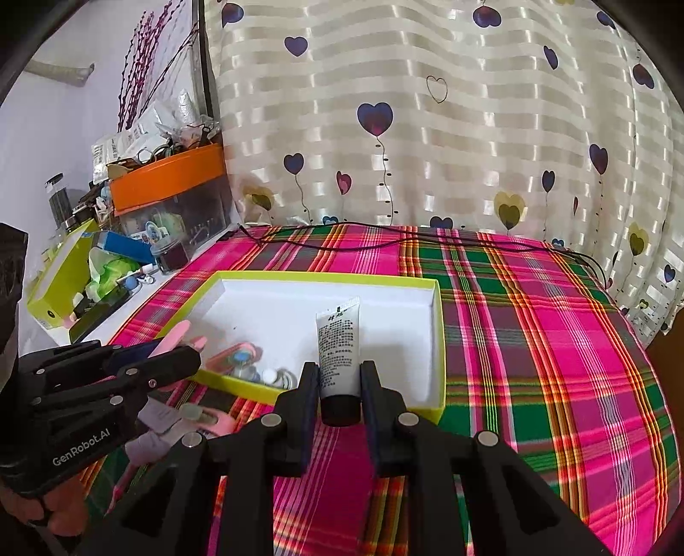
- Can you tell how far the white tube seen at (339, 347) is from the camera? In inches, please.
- 4.9 inches
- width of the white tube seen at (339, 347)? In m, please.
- 0.020 metres
